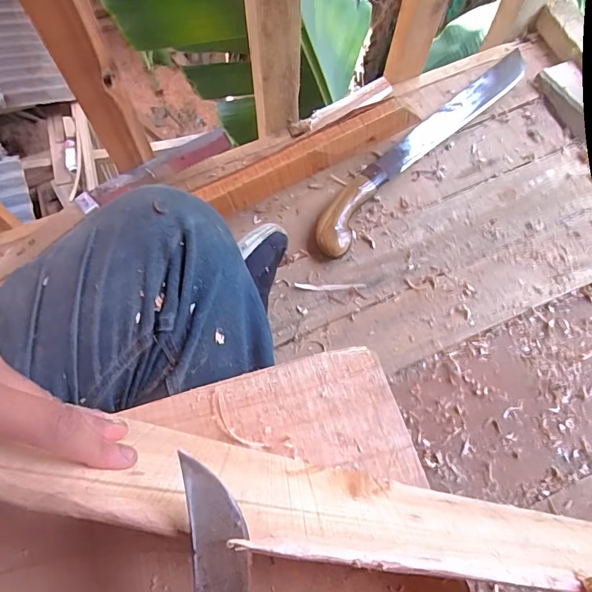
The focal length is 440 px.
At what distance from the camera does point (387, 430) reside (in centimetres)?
33.6

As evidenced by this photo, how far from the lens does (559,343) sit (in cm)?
53.1

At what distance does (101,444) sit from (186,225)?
17.4cm

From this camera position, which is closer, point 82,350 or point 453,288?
point 82,350

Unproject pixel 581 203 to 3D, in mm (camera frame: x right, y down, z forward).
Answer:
(375, -122, 584)

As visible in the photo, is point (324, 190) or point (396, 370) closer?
point (396, 370)

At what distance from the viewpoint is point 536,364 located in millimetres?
526

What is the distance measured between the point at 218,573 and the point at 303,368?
0.174m

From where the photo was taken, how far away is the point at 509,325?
0.541 meters

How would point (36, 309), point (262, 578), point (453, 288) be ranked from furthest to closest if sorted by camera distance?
point (453, 288) → point (36, 309) → point (262, 578)

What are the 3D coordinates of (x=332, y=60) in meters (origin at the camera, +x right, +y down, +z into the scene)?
(0.093, -0.598, 1.127)

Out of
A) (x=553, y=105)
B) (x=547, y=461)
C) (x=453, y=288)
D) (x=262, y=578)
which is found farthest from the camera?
(x=553, y=105)

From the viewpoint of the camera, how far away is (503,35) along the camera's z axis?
0.691 metres

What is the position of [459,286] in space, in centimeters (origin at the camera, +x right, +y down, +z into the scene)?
(20.7, -1.2, 56.2)

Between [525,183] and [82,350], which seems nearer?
[82,350]

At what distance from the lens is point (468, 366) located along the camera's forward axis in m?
0.526

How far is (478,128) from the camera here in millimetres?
629

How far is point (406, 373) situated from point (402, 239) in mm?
174

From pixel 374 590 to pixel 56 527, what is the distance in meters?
0.212

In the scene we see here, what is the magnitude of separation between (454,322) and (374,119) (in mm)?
265

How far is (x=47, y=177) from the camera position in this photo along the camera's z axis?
5.446ft

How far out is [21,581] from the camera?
27.0 centimetres

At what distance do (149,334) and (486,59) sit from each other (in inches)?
25.41
